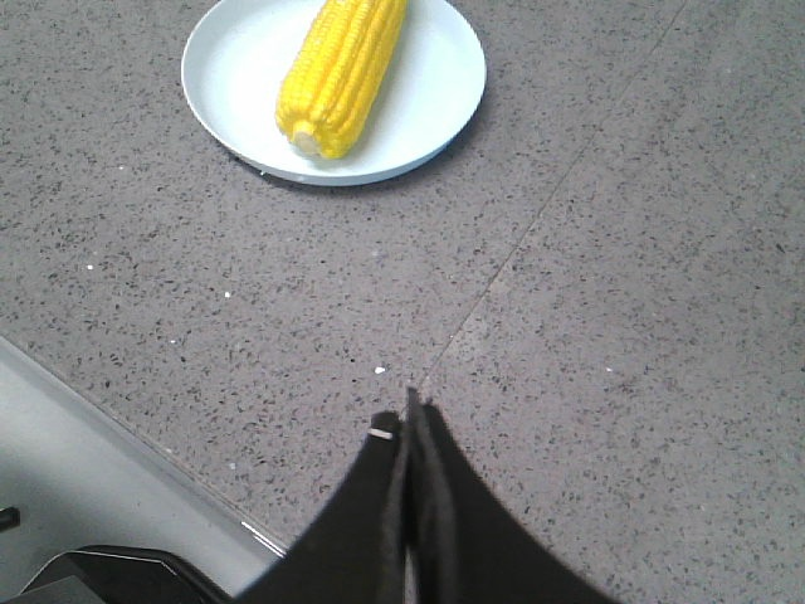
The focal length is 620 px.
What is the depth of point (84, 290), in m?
0.317
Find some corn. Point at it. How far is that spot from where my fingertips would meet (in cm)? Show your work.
Where the fingertips would meet: pixel (414, 457), depth ~ 11.7 cm
Corn: pixel (331, 84), depth ~ 33.5 cm
Forward = object depth - fingertip depth = 33.5 - 11.7 = 21.8 cm
Right of the fingertips ~ -3.9 cm
Down from the fingertips ~ -14.1 cm
Total distance = sqrt(forward**2 + right**2 + down**2) = sqrt(21.8**2 + (-3.9)**2 + (-14.1)**2) = 26.3 cm
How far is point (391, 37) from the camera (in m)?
0.378
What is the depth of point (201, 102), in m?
0.372
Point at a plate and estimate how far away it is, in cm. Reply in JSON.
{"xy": [242, 49], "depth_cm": 40.8}
